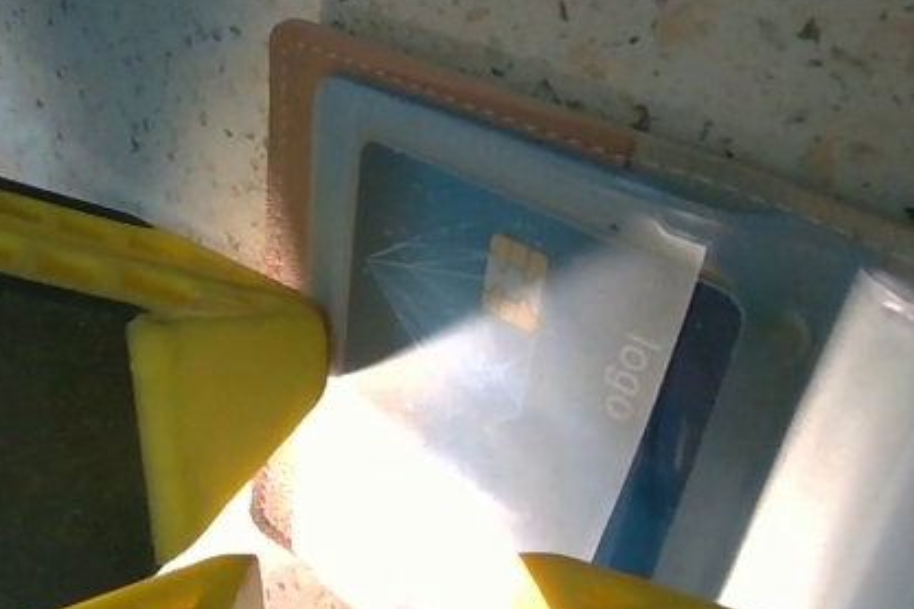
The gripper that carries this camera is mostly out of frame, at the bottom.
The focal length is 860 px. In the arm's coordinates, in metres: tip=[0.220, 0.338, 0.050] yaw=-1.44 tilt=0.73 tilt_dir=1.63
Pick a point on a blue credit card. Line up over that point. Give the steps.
Blue credit card: at (535, 318)
Going straight down, the gripper lands at: (538, 470)
Gap right in the image ~ -0.001 m
Gap up in the image ~ 0.022 m
Image right, in the arm's axes = (cos(yaw), sin(yaw)) = (cos(-1.44), sin(-1.44)) = (0.130, -0.991)
Image up, in the arm's axes = (-sin(yaw), cos(yaw)) = (0.991, 0.130)
Move = gap right * image right + gap up * image up = -0.001 * (0.130, -0.991) + 0.022 * (0.991, 0.130) = (0.022, 0.004) m
Goal = tip + move = (0.220, 0.338) + (0.022, 0.004) = (0.242, 0.342) m
Length of the move = sqrt(0.022**2 + 0.004**2) = 0.022 m
Already lined up (within 0.02 m)? 0.022 >= 0.02, so no
